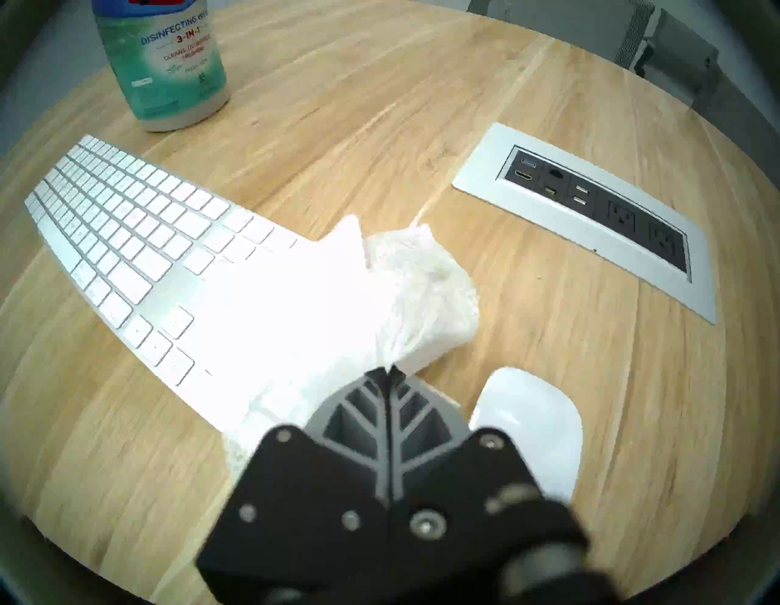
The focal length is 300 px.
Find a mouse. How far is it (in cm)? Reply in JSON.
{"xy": [518, 404], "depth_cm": 14.0}
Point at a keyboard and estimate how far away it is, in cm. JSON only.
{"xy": [139, 238], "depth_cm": 18.6}
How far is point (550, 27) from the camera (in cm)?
59.7
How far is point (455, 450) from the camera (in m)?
0.066
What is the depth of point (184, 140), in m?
0.254
